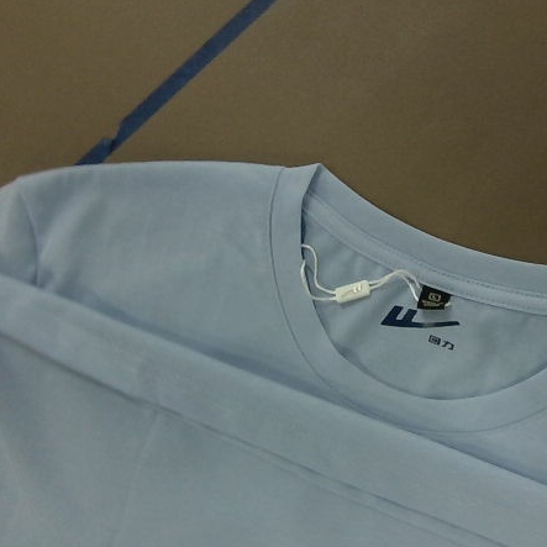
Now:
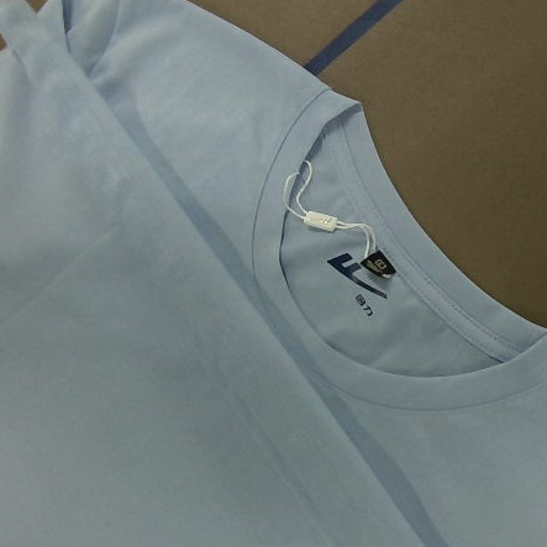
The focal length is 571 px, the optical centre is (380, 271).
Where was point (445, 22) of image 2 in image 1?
out of view
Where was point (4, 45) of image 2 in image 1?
out of view
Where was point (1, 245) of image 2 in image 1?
out of view
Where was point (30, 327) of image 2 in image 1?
out of view
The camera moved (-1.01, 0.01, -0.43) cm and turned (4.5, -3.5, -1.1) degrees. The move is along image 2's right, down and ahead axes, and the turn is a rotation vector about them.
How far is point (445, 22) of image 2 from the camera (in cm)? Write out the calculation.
In image 1: out of view, so can't triangulate
Depth by eye ≈ 31.6 cm
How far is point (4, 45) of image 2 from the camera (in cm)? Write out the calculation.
In image 1: out of view, so can't triangulate
Depth by eye ≈ 37.3 cm
